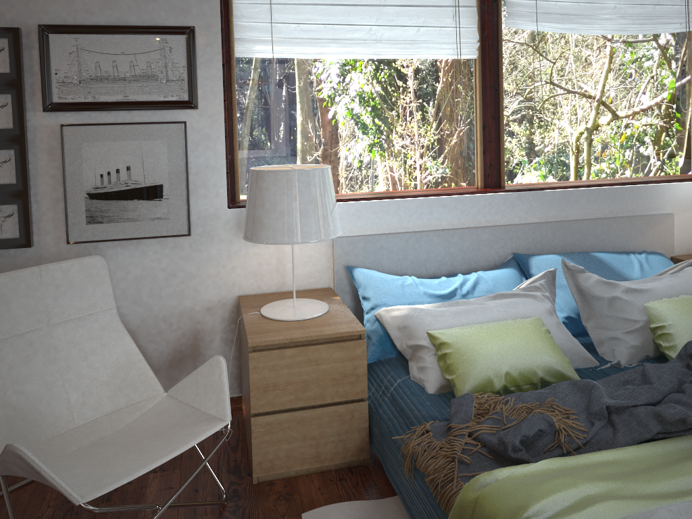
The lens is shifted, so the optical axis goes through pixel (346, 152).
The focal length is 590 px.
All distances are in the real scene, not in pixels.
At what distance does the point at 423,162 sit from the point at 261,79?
2.99 feet

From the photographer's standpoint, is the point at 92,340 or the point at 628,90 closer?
the point at 92,340

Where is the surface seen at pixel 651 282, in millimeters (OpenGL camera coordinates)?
(1352, -576, -2606)

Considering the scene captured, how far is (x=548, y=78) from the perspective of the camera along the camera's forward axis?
3.16 m

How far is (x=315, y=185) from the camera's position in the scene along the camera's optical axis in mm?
2261

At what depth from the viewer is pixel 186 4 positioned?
8.46ft

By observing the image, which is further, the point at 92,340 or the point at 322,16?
the point at 322,16

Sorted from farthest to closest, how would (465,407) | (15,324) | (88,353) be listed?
1. (88,353)
2. (15,324)
3. (465,407)

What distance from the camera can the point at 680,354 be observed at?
2002 mm

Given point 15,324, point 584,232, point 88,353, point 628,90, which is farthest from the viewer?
point 628,90

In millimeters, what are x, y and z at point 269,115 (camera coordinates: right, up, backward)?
(-363, 178, -2819)

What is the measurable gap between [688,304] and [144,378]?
2135 millimetres

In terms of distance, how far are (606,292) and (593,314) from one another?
4.2 inches

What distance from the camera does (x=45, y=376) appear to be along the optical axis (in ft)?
6.49

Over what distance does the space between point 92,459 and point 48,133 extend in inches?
51.8

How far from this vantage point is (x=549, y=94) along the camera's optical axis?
3162 mm

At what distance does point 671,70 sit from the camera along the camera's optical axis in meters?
3.34

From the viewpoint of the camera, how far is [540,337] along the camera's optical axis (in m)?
2.16

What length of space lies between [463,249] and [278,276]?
35.7 inches

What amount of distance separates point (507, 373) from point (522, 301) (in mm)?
441

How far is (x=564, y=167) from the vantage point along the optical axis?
3.20 meters

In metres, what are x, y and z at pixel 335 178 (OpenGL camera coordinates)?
(-0.05, -0.13, -2.90)
